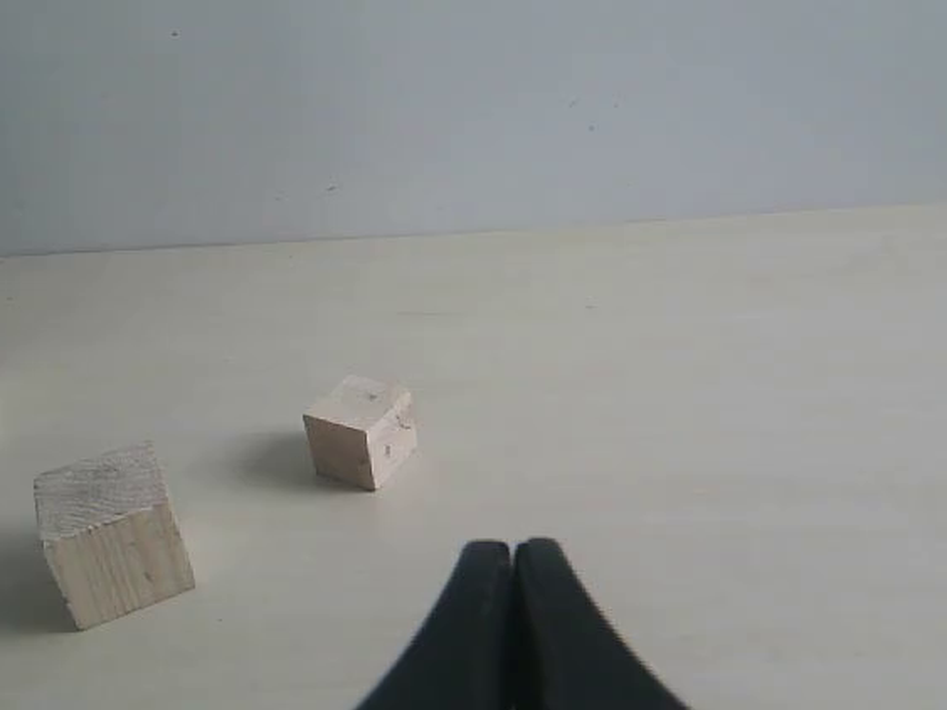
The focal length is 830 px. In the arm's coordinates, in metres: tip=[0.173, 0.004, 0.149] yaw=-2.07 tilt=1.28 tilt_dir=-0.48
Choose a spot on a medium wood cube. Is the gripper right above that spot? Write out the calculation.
Medium wood cube: pixel (111, 532)
Spot straight below the gripper: below the picture
Offset right in the picture ≈ -0.165 m
Offset up in the picture ≈ 0.156 m
Picture right, in the arm's axes = (cos(yaw), sin(yaw)) = (cos(-2.07), sin(-2.07)) = (-0.479, -0.878)
Picture up, in the arm's axes = (-sin(yaw), cos(yaw)) = (0.878, -0.479)
Move = offset right × picture right + offset up × picture up = -0.165 × (-0.479, -0.878) + 0.156 × (0.878, -0.479) = (0.216, 0.070) m
New position = tip + move = (0.173, 0.004) + (0.216, 0.070) = (0.389, 0.074) m
Length of the move = √(0.216² + 0.070²) = 0.227 m
Lined up (within 0.02 m)? 0.227 ≥ 0.02, so no
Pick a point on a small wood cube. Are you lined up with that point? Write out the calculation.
Small wood cube: pixel (362, 431)
Spot straight below the gripper: below the picture
Offset right in the picture ≈ -0.073 m
Offset up in the picture ≈ 0.227 m
Picture right, in the arm's axes = (cos(yaw), sin(yaw)) = (cos(-2.07), sin(-2.07)) = (-0.479, -0.878)
Picture up, in the arm's axes = (-sin(yaw), cos(yaw)) = (0.878, -0.479)
Move = offset right × picture right + offset up × picture up = -0.073 × (-0.479, -0.878) + 0.227 × (0.878, -0.479) = (0.234, -0.045) m
New position = tip + move = (0.173, 0.004) + (0.234, -0.045) = (0.407, -0.041) m
Length of the move = √(0.234² + (-0.045)²) = 0.238 m
Lined up (within 0.02 m)? 0.238 ≥ 0.02, so no
